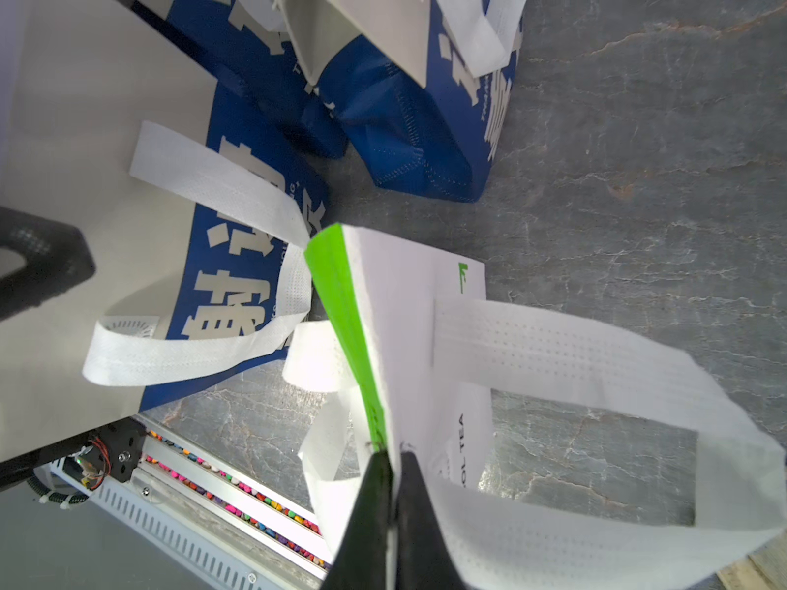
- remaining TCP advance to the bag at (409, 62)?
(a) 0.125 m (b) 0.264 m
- a
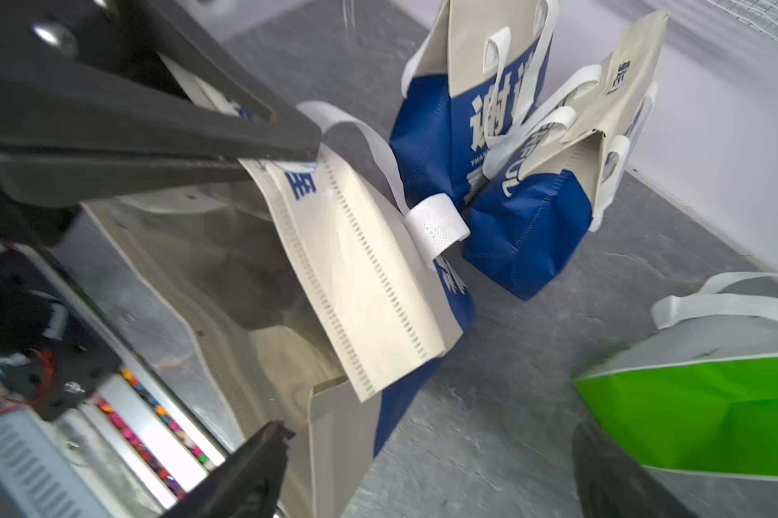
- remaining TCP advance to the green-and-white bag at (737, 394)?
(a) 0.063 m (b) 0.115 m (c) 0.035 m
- b
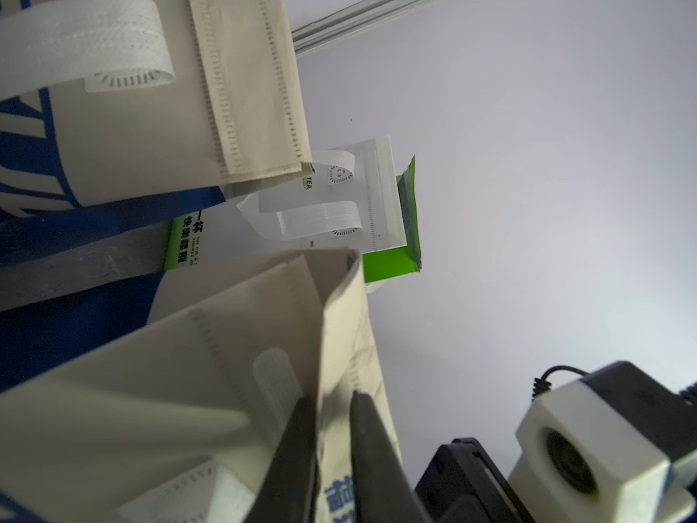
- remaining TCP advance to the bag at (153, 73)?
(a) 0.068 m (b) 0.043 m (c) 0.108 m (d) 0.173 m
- a
